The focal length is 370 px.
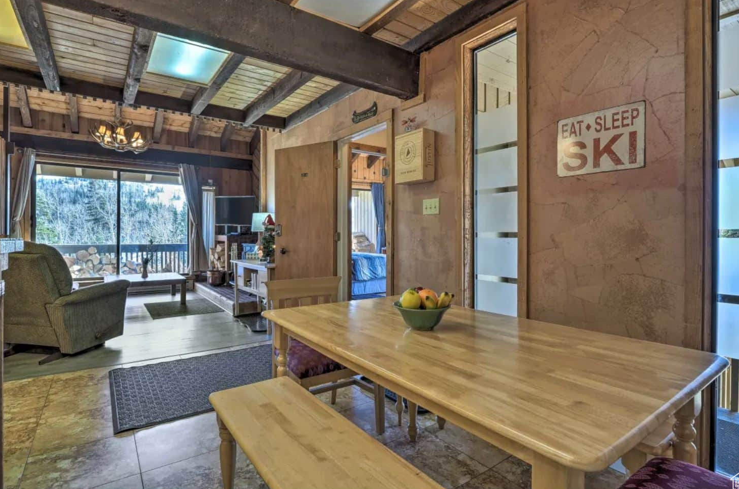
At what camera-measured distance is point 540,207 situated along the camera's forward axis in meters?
2.13

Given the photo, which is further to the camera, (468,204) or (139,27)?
(468,204)

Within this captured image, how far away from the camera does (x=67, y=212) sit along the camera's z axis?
6562 millimetres

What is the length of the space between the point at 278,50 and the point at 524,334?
2036mm

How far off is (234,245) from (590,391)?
638cm

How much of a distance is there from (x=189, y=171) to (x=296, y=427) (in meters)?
7.34

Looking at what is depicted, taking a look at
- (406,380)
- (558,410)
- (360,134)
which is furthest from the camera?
(360,134)

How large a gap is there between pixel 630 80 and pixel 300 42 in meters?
1.81

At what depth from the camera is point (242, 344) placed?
3.80 m

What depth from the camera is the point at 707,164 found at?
1527 millimetres

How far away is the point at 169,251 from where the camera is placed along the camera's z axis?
7566 mm

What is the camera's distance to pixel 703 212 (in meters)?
1.53

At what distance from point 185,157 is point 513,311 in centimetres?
710

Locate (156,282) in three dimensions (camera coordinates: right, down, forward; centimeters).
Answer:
(-303, 54, 535)

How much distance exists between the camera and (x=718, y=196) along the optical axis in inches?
61.6

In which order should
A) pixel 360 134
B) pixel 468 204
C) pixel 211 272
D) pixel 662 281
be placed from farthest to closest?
pixel 211 272
pixel 360 134
pixel 468 204
pixel 662 281

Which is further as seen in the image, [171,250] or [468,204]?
[171,250]

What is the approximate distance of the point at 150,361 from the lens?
3260 mm

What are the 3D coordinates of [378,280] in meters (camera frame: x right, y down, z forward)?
(0.16, 0.60, 6.17)

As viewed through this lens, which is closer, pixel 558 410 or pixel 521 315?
pixel 558 410

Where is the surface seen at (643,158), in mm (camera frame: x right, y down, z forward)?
(1262, -395, 1710)

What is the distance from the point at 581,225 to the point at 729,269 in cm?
59

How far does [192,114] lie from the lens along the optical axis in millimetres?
4521
